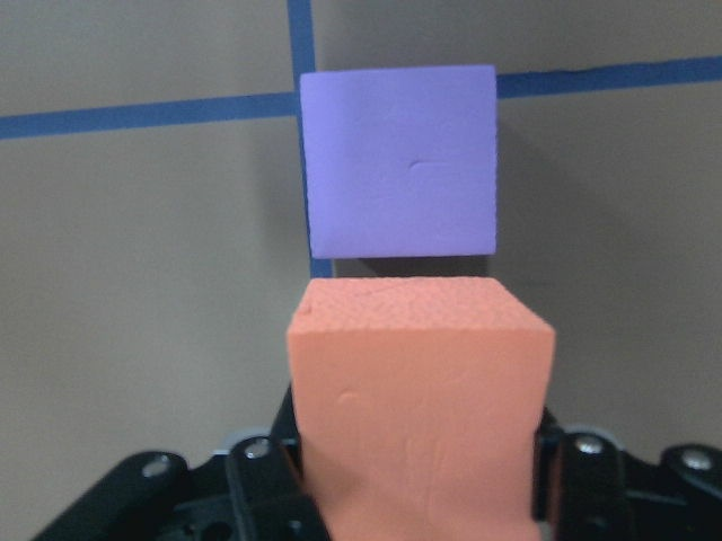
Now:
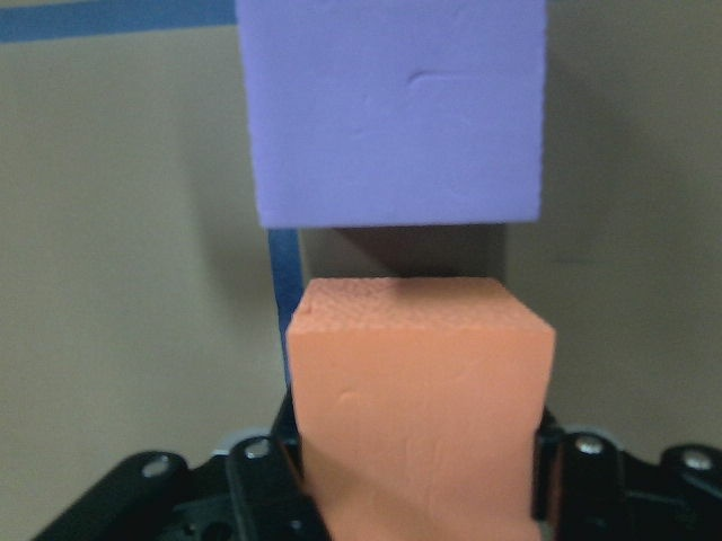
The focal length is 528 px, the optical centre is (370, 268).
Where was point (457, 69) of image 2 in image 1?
[440, 159]
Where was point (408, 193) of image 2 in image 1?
[410, 236]
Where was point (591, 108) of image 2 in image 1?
[550, 171]
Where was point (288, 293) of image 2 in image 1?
hidden
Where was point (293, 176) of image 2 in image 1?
[336, 226]
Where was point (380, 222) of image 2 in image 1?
[392, 255]
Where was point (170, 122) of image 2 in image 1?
[242, 183]
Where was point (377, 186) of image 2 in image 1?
[389, 232]
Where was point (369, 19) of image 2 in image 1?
[384, 129]
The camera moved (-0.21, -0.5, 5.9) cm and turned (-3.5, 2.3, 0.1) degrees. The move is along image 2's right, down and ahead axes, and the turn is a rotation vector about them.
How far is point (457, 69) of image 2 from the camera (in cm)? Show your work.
Same point in image 1: (440, 159)
Lens distortion: small
Without the rotation = (440, 159) rotated by (3.5, -2.3, -0.1) degrees = (419, 125)
Parallax in y = 125 − 69 = 56 px
Pixels from centre = 125 − 268 = -143 px
Depth = (focal length × move down − pixels from centre × move ahead) ÷ parallax = (528 × (-0.5) − (-143) × 5.9) ÷ 56 = (-264 − (-843.7)) ÷ 56 = 579.7 ÷ 56 = 10.4 cm
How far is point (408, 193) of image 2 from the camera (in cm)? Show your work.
Same point in image 1: (410, 236)
Lens distortion: small
Without the rotation = (410, 236) rotated by (3.5, -2.3, -0.1) degrees = (389, 204)
Parallax in x = 389 − 408 = -19 px
Pixels from centre = 389 − 370 = 19 px
Depth = (focal length × move right − pixels from centre × move ahead) ÷ parallax = (528 × (-0.21) − 19 × 5.9) ÷ (-19) = (-110.88 − 112.1) ÷ (-19) = -222.98 ÷ (-19) = 11.7 cm
